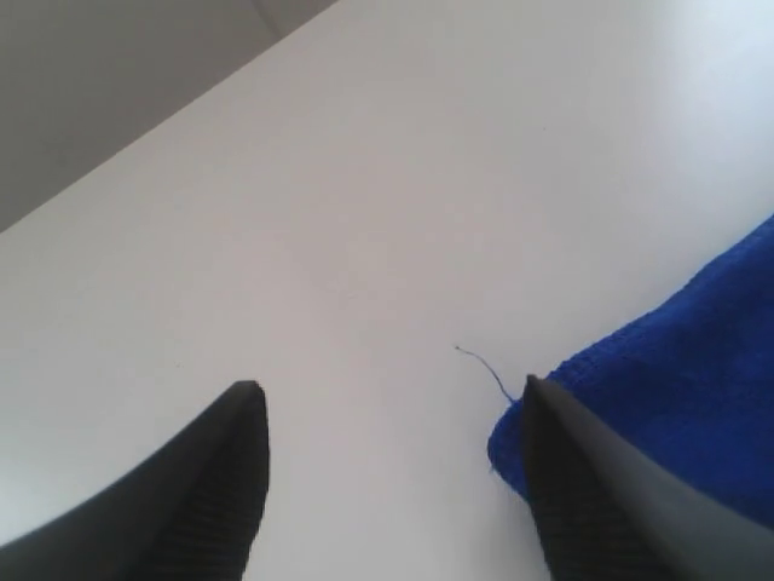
- depth reading for the blue towel located at 703,339: 20.0 cm
- the blue towel located at 703,339 sideways correction: right: 10.4 cm
